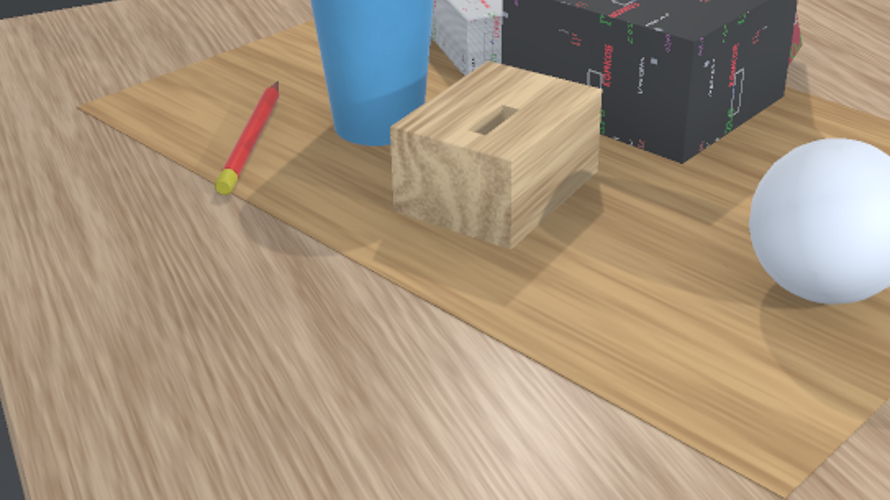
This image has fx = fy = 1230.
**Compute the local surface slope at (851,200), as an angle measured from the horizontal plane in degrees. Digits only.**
46

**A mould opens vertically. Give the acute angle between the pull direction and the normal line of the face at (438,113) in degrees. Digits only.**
0

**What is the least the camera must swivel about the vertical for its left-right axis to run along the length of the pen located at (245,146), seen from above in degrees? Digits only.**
84

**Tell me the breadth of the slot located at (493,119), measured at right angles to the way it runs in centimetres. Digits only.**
1

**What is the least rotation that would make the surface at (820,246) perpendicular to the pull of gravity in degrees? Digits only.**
78

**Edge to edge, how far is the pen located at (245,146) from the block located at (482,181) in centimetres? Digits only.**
8

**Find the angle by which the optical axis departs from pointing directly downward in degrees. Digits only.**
58

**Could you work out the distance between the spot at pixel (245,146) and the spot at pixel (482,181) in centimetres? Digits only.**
15

